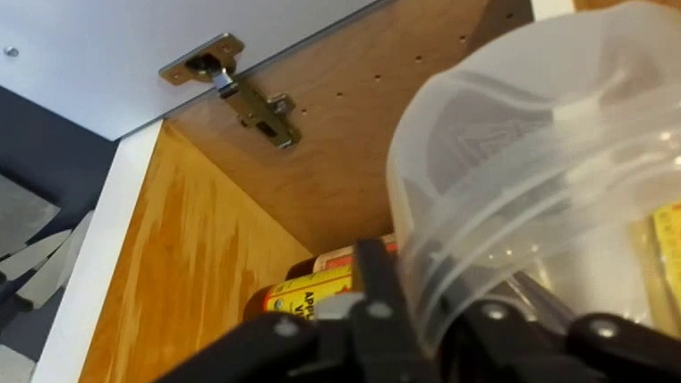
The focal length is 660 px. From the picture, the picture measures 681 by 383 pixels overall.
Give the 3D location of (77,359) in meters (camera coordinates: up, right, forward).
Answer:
(-0.102, -0.159, 0.380)

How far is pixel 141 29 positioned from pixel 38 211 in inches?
11.99

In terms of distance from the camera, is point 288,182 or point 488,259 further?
point 288,182

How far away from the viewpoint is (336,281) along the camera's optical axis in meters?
0.478

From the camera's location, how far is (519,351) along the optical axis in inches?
4.57

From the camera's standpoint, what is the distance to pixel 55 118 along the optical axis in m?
0.536

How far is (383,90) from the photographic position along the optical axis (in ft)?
1.591

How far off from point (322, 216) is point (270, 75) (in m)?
0.171

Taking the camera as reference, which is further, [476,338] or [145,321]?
[145,321]

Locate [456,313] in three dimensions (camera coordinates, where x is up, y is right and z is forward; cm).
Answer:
(-2.5, 2.4, 13.7)

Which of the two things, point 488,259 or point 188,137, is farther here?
point 188,137

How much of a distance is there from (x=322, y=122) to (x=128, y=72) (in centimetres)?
15.0

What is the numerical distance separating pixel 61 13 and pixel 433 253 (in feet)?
1.109

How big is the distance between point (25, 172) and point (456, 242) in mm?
543

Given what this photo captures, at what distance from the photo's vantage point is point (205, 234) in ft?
1.686

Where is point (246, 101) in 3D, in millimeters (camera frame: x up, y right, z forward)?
(65, -69, 475)

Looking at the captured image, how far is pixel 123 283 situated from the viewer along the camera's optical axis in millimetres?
423

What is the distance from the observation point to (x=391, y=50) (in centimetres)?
45.6

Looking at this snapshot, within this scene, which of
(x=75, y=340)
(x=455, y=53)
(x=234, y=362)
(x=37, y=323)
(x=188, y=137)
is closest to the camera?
(x=234, y=362)

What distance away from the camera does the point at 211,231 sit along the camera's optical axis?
0.521 meters

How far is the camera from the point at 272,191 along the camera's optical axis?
578 mm

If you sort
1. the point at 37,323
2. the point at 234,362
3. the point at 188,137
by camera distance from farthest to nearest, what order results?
the point at 37,323, the point at 188,137, the point at 234,362

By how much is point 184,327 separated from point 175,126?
0.161 meters
